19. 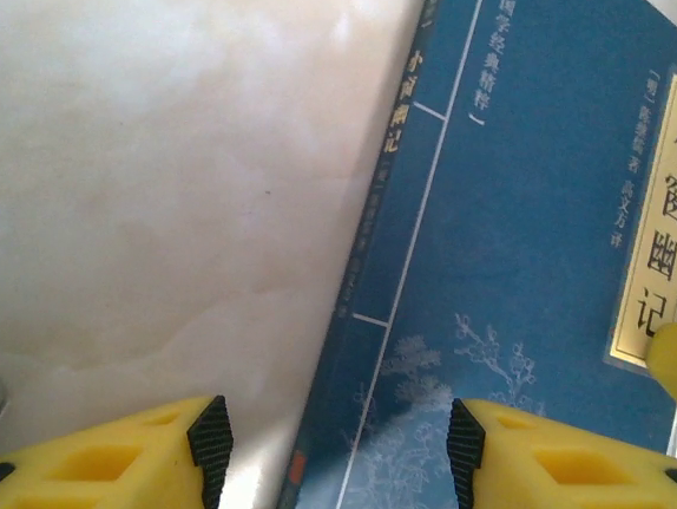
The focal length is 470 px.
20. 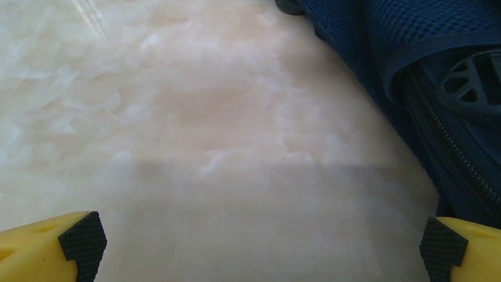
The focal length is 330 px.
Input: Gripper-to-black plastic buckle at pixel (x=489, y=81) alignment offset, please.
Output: 0.079 m to the right / 0.032 m up
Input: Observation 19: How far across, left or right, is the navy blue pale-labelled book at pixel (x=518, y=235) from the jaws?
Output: 0.046 m to the right
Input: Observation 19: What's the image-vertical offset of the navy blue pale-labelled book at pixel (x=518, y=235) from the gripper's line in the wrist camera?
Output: 0.024 m up
